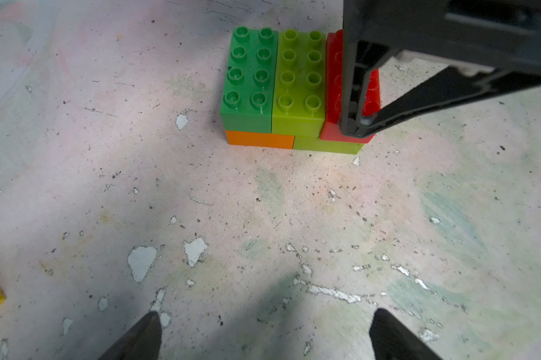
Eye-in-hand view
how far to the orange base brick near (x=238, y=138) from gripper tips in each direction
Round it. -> 2 centimeters to the left; 4 centimeters up; 9 centimeters forward
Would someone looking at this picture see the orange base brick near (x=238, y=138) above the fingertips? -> yes
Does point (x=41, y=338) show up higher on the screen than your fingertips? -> no
